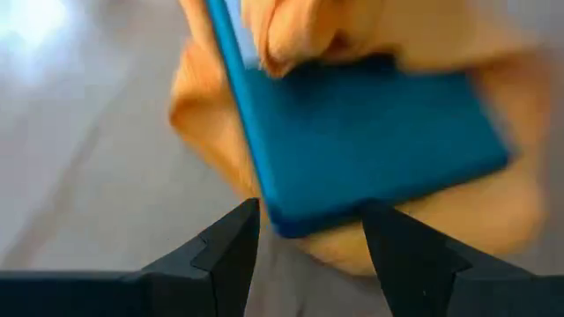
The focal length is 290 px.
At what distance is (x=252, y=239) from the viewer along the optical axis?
90mm

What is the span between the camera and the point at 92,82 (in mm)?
144

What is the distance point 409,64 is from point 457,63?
2.3cm

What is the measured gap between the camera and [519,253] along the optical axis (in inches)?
4.73

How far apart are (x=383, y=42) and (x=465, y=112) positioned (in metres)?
0.049

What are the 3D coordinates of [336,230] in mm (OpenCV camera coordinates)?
(21, 27, 113)

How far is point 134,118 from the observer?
13.8 cm

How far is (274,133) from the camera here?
11.8 centimetres

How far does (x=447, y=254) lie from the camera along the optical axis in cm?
6.4

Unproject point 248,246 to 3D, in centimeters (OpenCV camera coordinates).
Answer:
(-1.0, 2.6, 8.5)

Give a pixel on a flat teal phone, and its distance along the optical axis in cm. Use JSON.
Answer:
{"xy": [370, 123], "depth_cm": 12.2}

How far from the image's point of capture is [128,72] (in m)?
0.146

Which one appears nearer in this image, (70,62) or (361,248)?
(361,248)

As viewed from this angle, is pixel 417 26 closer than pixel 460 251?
No

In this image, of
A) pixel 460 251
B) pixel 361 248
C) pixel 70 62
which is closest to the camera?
pixel 460 251

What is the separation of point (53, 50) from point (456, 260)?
0.199 m

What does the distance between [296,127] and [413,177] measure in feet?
0.170

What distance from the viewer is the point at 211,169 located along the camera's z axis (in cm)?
13.1
